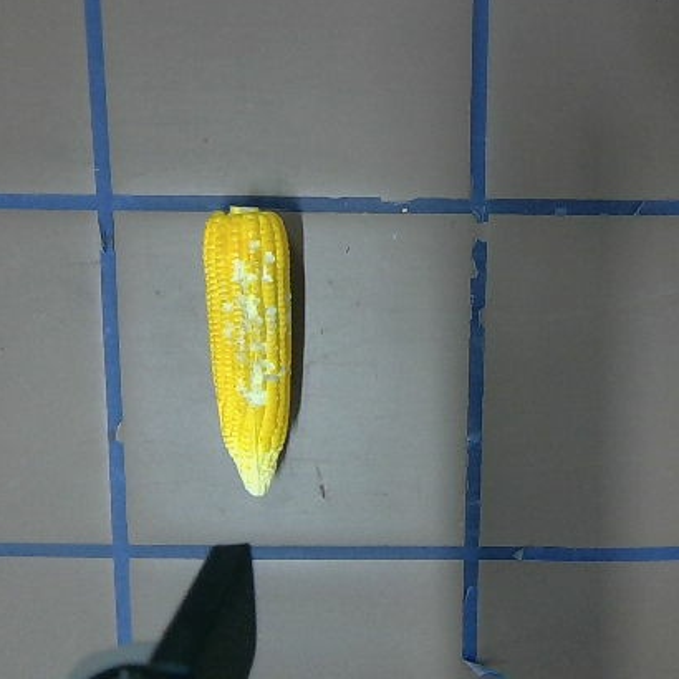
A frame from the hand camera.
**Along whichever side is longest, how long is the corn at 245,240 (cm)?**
About 18.6 centimetres.

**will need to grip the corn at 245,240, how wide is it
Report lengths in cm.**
About 4.8 centimetres.

